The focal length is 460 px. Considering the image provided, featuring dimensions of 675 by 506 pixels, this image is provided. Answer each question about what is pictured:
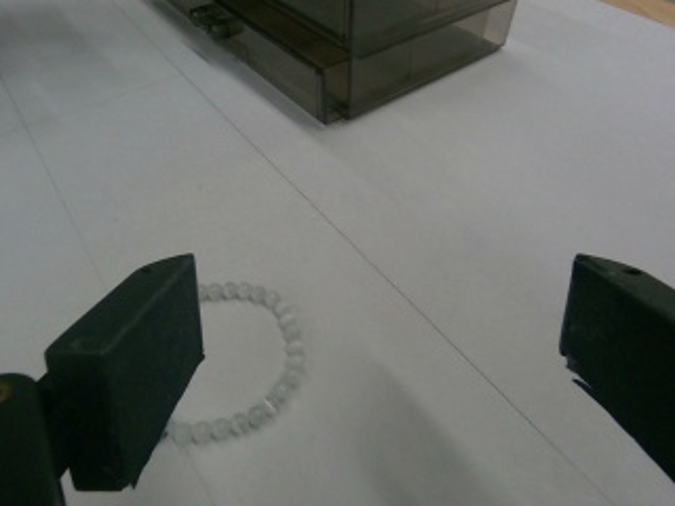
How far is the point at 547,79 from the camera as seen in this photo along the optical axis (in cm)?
27.6

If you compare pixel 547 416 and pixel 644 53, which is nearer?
pixel 547 416

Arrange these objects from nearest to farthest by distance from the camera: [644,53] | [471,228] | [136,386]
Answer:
[136,386], [471,228], [644,53]

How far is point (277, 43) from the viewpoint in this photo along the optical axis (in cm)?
24.3

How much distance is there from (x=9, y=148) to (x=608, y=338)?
277 mm

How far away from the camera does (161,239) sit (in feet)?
0.641

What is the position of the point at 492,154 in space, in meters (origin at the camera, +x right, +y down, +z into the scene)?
(0.078, -0.049, 0.229)

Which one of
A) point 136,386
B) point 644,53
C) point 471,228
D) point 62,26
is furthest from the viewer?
point 62,26

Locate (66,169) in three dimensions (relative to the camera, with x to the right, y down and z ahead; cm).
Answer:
(-13.3, -4.1, 22.5)

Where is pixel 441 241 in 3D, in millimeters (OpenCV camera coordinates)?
(44, -5, 193)

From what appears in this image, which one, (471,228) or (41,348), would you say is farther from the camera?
(471,228)

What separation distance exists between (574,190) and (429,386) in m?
0.124

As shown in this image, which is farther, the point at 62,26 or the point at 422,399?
the point at 62,26

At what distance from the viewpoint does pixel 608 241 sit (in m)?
0.192

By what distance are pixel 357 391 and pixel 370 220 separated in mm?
78

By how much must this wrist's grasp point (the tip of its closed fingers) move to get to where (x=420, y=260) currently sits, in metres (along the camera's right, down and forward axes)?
(0.025, -0.003, 0.074)

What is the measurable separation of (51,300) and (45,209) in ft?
0.178

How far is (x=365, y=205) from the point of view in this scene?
0.680 ft

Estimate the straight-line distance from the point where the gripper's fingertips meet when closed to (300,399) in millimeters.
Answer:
60

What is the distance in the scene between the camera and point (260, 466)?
0.451ft

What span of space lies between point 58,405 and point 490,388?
128 millimetres

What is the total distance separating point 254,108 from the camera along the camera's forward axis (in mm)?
258

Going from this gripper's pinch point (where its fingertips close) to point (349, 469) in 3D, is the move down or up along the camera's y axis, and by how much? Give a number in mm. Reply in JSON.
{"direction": "down", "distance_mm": 58}

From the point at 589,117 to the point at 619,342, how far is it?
21.1cm

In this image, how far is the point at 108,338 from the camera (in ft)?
0.217

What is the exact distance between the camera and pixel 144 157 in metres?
0.231

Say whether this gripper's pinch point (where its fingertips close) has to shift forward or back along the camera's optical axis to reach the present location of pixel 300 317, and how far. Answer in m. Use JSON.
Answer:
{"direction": "forward", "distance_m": 0.058}
